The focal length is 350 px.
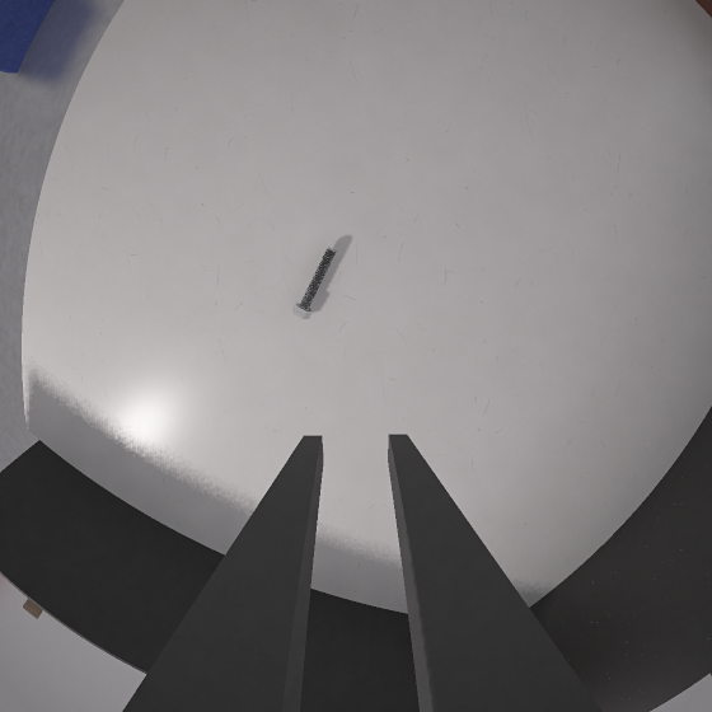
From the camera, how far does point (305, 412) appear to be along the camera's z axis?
364 mm

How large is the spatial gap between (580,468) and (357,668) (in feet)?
1.56

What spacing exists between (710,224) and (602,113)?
214 mm

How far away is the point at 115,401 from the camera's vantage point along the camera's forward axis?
378 mm

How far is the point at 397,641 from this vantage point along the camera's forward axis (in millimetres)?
495

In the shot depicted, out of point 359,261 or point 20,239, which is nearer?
point 359,261

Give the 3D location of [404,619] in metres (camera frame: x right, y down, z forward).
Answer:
(0.097, 0.522, 0.549)

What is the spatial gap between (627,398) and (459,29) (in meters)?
0.45

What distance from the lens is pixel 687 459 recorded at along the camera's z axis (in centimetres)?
35.1

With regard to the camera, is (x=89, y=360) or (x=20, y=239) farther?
(x=20, y=239)

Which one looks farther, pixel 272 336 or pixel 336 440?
pixel 336 440

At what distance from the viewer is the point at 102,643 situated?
26.9cm

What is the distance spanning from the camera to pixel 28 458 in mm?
430

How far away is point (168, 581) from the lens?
1.381 feet

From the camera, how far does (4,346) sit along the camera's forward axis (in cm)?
117.9

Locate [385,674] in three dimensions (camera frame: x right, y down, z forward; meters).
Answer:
(0.051, 0.547, 0.421)

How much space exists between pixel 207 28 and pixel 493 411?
519 millimetres
